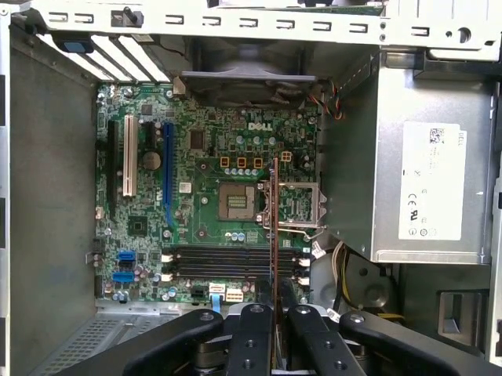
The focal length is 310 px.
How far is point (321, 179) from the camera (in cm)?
35.3
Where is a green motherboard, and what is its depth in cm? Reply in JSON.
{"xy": [196, 203], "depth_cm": 34.8}
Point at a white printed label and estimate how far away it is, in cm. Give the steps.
Pixel: (433, 171)
Opposite edges: (430, 239), (435, 123)
Size in the image = √((435 − 430)² + (239 − 123)²) = 116 px
Real size ≈ 7.8 cm
Distance = focal length × real size ÷ size in the image = 310 × 7.8 ÷ 116 = 20.8 cm
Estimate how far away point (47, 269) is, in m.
0.27
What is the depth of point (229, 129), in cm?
34.5
